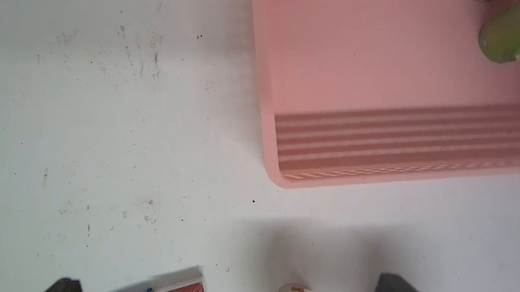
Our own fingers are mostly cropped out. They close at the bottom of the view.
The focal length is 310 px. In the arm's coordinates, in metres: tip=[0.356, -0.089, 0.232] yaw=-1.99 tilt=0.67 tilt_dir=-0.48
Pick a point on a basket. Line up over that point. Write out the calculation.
Basket: at (368, 33)
Where the gripper would land: (220, 214)
Error right in the image ≈ 0.166 m
Error up in the image ≈ 0.183 m
Image right, in the arm's axes = (cos(yaw), sin(yaw)) = (cos(-1.99), sin(-1.99)) = (-0.407, -0.913)
Image up, in the arm's axes = (-sin(yaw), cos(yaw)) = (0.913, -0.407)
Move = error right * image right + error up * image up = 0.166 * (-0.407, -0.913) + 0.183 * (0.913, -0.407) = (0.100, -0.226) m
Goal = tip + move = (0.356, -0.089) + (0.100, -0.226) = (0.456, -0.315) m
Length of the move = sqrt(0.100^2 + (-0.226)^2) = 0.247 m
Already lined up (within 0.02 m)? 0.247 >= 0.02, so no
